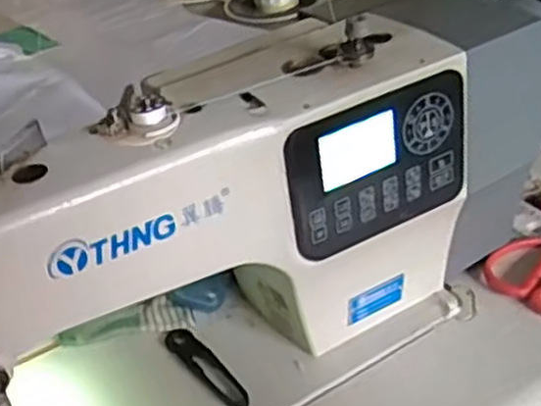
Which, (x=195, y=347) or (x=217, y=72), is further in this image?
(x=195, y=347)

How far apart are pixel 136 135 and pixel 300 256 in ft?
0.478

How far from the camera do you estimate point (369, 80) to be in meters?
0.514

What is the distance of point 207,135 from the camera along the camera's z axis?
1.517 feet

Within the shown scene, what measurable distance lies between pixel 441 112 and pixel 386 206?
76mm

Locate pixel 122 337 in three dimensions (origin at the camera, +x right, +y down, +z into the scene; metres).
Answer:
(-0.128, 0.117, 0.635)

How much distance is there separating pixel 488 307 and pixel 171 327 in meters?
0.272

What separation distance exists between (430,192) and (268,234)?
0.457 feet

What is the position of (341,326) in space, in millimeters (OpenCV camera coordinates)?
(58, 101, 610)

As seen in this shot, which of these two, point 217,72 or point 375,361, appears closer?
point 217,72

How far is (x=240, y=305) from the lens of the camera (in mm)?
661

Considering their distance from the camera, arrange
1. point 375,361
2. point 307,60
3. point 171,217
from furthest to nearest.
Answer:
point 375,361 > point 307,60 > point 171,217

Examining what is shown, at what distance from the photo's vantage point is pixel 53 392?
58.9 cm

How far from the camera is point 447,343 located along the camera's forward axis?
0.612 meters

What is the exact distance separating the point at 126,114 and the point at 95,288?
11.3cm

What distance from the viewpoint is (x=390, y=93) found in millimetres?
516

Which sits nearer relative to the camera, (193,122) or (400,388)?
(193,122)

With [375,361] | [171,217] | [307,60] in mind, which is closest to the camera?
[171,217]

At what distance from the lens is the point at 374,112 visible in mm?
513

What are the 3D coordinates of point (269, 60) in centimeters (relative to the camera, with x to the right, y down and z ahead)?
(-0.2, -10.3, 54.5)

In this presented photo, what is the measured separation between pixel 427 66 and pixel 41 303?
0.306 m

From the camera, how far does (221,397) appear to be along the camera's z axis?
577mm

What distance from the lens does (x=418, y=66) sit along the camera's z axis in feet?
1.740
